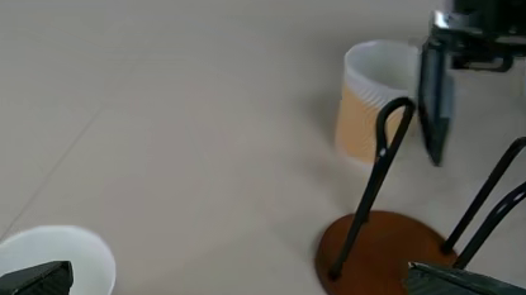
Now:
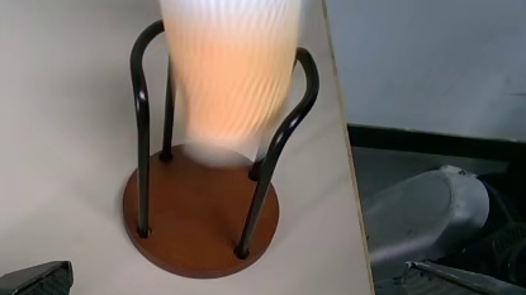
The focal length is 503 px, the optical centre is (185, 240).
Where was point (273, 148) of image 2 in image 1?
[491, 218]
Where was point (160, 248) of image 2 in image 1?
[346, 294]
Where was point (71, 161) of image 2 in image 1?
[275, 205]
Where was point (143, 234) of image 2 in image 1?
[334, 278]
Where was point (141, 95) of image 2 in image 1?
[382, 151]
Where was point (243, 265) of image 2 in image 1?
out of view
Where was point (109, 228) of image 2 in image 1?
[301, 267]
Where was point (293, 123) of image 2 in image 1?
[518, 197]
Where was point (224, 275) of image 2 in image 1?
out of view
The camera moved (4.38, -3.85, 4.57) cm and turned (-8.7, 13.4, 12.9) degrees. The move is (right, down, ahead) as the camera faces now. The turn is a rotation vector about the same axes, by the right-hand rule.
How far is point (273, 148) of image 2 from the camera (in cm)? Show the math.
In image 1: (491, 218)
Lens distortion: small
With the camera's turn undone = (491, 218) rotated by (8.7, -13.4, -12.9) degrees = (335, 96)
Shift in x = 335 − 273 = 62 px
Pixels from centre = 335 − 185 = 150 px
Depth = (focal length × move right − pixels from centre × move ahead) / shift = (503 × 4.38 − 150 × 4.57) / 62 = (2203.14 − 685.5) / 62 = 1517.64 / 62 = 24.5 cm
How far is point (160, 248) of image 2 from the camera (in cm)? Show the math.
In image 1: (346, 294)
Lens distortion: small
With the camera's turn undone = (346, 294) rotated by (8.7, -13.4, -12.9) degrees = (223, 194)
Shift in x = 223 − 160 = 63 px
Pixels from centre = 223 − 185 = 38 px
Depth = (focal length × move right − pixels from centre × move ahead) / shift = (503 × 4.38 − 38 × 4.57) / 63 = (2203.14 − 173.66) / 63 = 2029.48 / 63 = 32.2 cm
